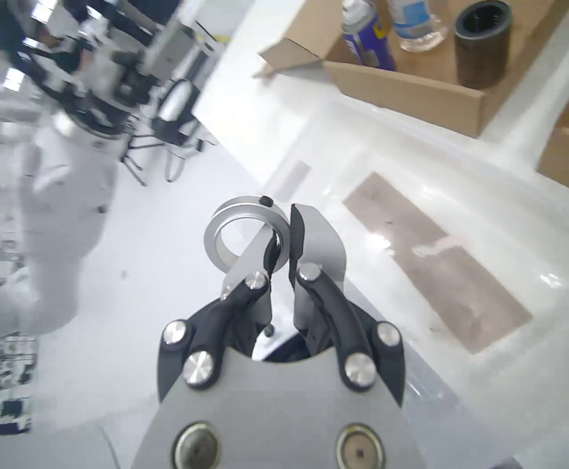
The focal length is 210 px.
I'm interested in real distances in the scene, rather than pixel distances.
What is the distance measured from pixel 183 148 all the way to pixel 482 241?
2.80 m

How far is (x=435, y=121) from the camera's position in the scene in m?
0.24

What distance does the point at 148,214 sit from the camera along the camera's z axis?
2649mm

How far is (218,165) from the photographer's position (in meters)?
1.94

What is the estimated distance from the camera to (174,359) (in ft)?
0.20

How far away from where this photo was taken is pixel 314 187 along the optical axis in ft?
1.10

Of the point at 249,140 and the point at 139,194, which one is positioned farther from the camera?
the point at 139,194

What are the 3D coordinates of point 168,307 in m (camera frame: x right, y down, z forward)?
(-1.043, 0.739, 1.878)

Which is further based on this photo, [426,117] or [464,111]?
[426,117]

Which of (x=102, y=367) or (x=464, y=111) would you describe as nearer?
(x=464, y=111)

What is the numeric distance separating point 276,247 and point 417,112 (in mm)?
252

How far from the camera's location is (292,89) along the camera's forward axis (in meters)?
0.42

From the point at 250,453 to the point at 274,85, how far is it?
0.55 metres

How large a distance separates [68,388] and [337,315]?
4345 mm

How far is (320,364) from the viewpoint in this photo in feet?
0.20

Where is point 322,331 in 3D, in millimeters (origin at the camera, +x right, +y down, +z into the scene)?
(14, 39, 77)

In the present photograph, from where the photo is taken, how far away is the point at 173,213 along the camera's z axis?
7.383ft

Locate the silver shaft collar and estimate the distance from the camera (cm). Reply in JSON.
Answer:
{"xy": [243, 207], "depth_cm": 12.0}
